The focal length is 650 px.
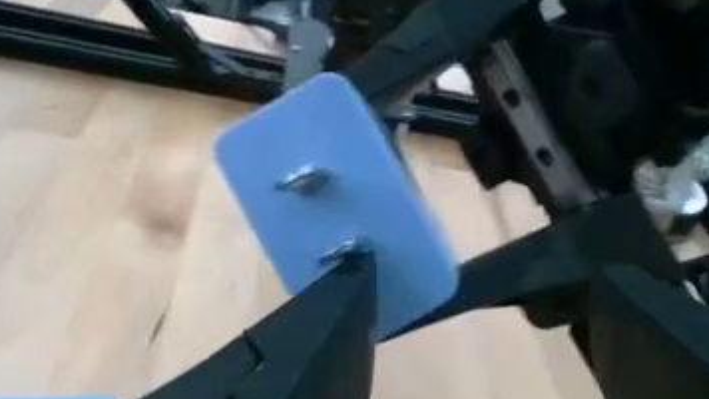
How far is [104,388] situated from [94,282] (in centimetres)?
7.6

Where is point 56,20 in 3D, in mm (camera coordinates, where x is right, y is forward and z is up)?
(-270, 619, 164)

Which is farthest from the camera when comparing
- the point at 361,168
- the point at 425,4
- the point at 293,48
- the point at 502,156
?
the point at 293,48

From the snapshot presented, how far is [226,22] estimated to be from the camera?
75.2 centimetres

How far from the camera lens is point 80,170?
47.7cm

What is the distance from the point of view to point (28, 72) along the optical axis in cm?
57.1

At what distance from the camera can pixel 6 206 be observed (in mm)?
433

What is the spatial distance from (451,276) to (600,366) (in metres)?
0.029

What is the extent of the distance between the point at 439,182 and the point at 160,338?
28.4 cm

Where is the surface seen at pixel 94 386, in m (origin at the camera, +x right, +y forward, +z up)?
(-0.126, 0.339, -0.091)

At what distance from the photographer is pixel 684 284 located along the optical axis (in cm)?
15.8

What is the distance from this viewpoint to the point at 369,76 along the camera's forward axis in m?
0.158

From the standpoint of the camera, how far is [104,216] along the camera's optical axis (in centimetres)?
44.3

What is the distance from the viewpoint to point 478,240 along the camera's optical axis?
0.512 meters

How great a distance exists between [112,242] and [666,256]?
35.2 centimetres

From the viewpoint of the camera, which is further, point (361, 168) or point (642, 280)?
point (361, 168)

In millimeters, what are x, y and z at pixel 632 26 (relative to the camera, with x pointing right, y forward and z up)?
(79, 174, 49)

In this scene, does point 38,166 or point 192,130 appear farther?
point 192,130

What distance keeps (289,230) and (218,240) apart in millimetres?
341

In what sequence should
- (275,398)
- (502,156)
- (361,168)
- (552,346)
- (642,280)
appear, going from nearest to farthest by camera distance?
(275,398)
(642,280)
(361,168)
(502,156)
(552,346)

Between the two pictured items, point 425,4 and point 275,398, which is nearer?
point 275,398

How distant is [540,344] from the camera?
429 mm
